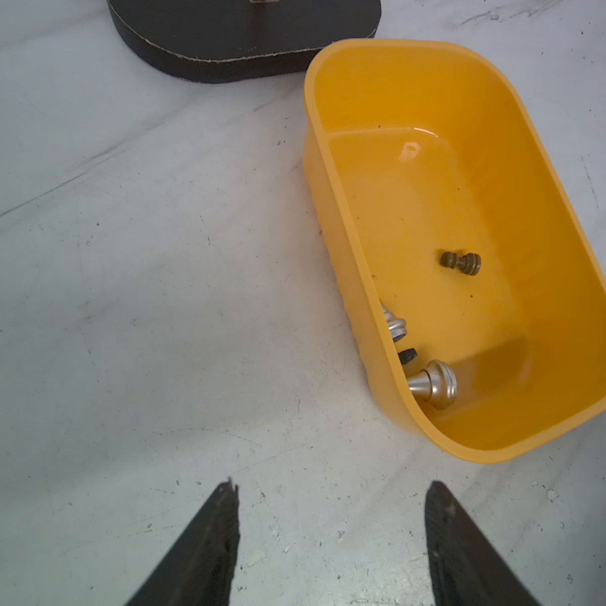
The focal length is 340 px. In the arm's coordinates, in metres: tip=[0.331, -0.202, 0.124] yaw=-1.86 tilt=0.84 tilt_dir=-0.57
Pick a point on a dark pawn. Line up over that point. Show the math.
Dark pawn: at (460, 263)
Spot straight below the gripper: (264, 460)
Error right in the picture ≈ 0.137 m
Error up in the picture ≈ 0.124 m
Picture right, in the arm's axes = (cos(yaw), sin(yaw)) = (cos(-1.86), sin(-1.86)) = (-0.285, -0.958)
Picture up, in the arm's axes = (-sin(yaw), cos(yaw)) = (0.958, -0.285)
Move = error right · picture right + error up · picture up = 0.137 · (-0.285, -0.958) + 0.124 · (0.958, -0.285) = (0.080, -0.167) m
New position = tip + move = (0.331, -0.202) + (0.080, -0.167) = (0.411, -0.369) m
Distance to move = √(0.080² + (-0.167)²) = 0.185 m
Lined up already (within 0.02 m)? 0.185 ≥ 0.02, so no
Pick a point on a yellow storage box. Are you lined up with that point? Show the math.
Yellow storage box: at (452, 184)
Spot straight below the gripper: (264, 460)
Error right in the picture ≈ 0.143 m
Error up in the picture ≈ 0.194 m
Picture right, in the arm's axes = (cos(yaw), sin(yaw)) = (cos(-1.86), sin(-1.86)) = (-0.285, -0.958)
Picture up, in the arm's axes = (-sin(yaw), cos(yaw)) = (0.958, -0.285)
Move = error right · picture right + error up · picture up = 0.143 · (-0.285, -0.958) + 0.194 · (0.958, -0.285) = (0.145, -0.192) m
New position = tip + move = (0.331, -0.202) + (0.145, -0.192) = (0.476, -0.394) m
Distance to move = √(0.145² + (-0.192)²) = 0.241 m
Lined up (within 0.02 m)? 0.241 ≥ 0.02, so no
